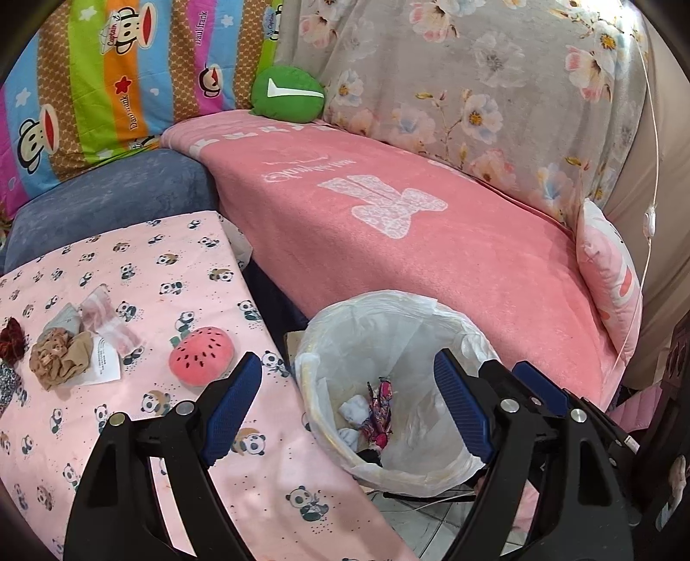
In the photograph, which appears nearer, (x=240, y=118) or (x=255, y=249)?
(x=255, y=249)

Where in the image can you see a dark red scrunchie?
(11, 345)

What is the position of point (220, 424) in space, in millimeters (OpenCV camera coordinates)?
(-43, 49, 74)

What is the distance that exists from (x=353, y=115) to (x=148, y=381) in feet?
3.888

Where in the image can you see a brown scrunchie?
(58, 358)

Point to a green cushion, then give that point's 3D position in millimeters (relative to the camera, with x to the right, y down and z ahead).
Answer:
(287, 93), at (-266, -848, 968)

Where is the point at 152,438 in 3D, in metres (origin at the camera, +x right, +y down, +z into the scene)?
(-0.063, 0.051, 0.057)

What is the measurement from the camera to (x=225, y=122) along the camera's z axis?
848mm

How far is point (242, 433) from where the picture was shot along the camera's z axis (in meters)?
0.202

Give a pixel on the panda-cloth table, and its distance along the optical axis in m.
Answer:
[130,268], 0.309 m

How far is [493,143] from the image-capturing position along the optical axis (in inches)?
28.66

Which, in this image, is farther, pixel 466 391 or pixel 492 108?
pixel 492 108

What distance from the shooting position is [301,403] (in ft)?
0.785

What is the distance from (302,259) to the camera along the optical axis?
0.515 meters

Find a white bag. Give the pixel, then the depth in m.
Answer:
(449, 328), 0.355 m

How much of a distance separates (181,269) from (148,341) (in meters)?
0.127

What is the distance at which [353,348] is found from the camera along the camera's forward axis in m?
0.405

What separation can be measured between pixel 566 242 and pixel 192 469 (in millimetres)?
971

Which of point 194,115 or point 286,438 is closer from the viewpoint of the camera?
point 286,438

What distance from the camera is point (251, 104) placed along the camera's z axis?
1.013 meters

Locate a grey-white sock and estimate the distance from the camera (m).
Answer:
(355, 408), 0.433 m

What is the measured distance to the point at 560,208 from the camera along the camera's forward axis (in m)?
0.681

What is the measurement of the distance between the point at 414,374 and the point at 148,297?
1.404 ft
